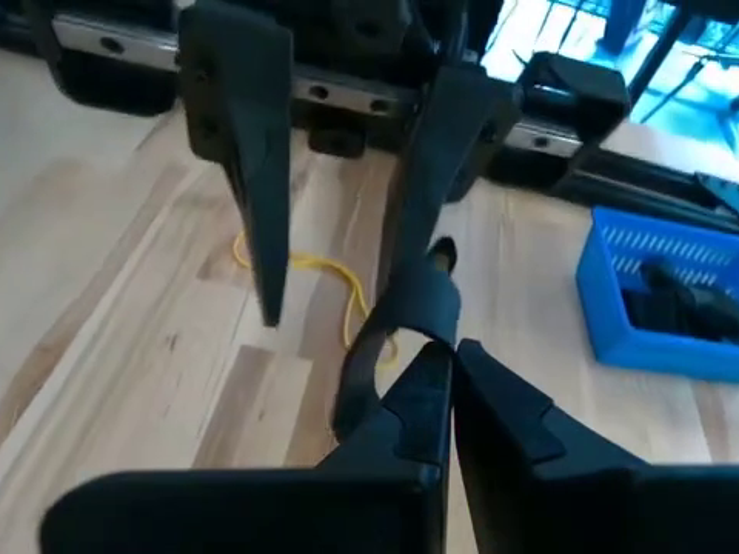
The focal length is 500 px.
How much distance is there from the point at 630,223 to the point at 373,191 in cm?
20.2

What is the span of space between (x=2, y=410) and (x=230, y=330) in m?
0.116

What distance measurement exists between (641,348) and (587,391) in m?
0.045

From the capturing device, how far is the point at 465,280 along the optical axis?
0.370 metres

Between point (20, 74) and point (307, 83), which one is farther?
point (20, 74)

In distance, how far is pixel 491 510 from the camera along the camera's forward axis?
0.070 m

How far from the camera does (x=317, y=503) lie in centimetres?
3.4

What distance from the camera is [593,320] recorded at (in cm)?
35.0

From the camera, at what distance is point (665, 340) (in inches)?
11.81

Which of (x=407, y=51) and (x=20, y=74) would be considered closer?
(x=407, y=51)

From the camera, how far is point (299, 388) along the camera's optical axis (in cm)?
29.6

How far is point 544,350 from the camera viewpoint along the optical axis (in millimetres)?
341

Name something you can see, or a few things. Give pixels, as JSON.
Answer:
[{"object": "black rubber band", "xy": [402, 314]}]

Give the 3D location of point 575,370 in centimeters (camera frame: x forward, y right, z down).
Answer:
(33.5, 14.2, 6.4)

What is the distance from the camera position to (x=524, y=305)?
0.364 meters

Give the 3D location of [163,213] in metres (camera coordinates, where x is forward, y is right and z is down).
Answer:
(0.362, -0.143, -0.045)

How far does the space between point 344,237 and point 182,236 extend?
11.2 cm
